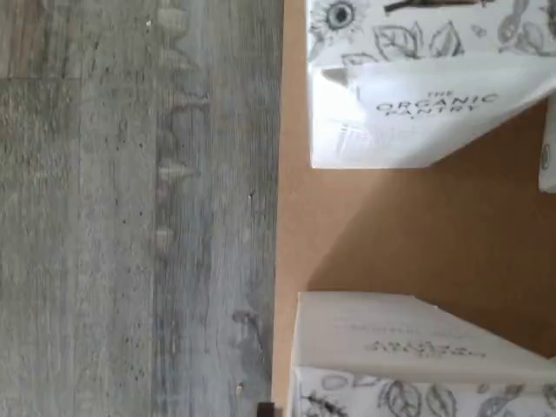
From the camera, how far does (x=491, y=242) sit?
0.962 feet

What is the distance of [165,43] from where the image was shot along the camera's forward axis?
14.82 inches

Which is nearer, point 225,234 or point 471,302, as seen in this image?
point 471,302

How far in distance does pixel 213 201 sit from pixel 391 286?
5.66 inches

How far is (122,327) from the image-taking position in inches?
14.64

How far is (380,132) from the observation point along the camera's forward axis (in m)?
0.177

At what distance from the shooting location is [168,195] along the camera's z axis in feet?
1.225

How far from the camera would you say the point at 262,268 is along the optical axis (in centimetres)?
37.0

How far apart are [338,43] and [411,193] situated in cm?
19.0

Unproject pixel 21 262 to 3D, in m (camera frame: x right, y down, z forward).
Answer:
(-0.188, 0.032, 0.376)

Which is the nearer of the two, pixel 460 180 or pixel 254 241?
pixel 460 180

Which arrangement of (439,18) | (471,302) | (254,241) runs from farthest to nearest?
(254,241) → (471,302) → (439,18)

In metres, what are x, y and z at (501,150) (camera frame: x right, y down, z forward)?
(0.121, -0.037, 0.294)

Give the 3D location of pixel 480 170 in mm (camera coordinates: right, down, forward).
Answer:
(109, -26, 295)

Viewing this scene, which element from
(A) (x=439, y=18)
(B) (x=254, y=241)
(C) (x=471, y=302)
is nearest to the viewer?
(A) (x=439, y=18)

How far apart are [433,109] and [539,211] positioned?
18.3cm

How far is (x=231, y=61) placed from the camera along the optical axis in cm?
37.5

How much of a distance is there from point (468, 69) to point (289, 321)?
0.207m

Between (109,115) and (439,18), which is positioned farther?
(109,115)

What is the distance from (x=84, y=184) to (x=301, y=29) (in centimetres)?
18.9

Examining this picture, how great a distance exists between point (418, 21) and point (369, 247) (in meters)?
0.194

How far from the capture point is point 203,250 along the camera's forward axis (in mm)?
371

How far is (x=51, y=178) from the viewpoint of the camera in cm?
37.6
